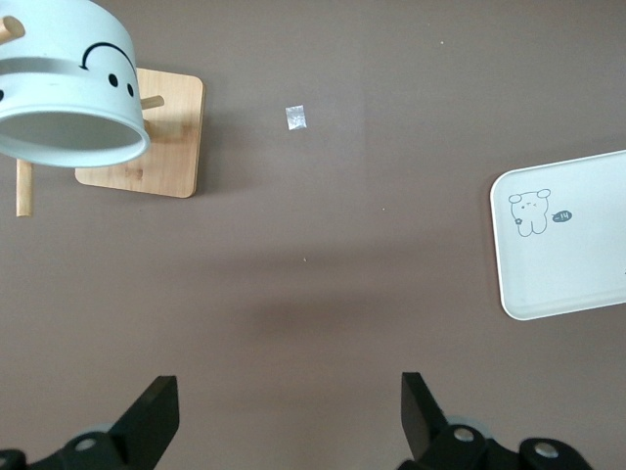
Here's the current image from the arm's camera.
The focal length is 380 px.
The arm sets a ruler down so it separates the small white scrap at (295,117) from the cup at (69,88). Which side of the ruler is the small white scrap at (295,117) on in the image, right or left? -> right
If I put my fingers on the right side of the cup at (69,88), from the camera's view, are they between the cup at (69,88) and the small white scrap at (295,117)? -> yes
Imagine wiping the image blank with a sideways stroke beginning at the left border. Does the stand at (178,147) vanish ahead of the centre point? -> yes
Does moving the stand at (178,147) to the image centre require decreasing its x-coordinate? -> no
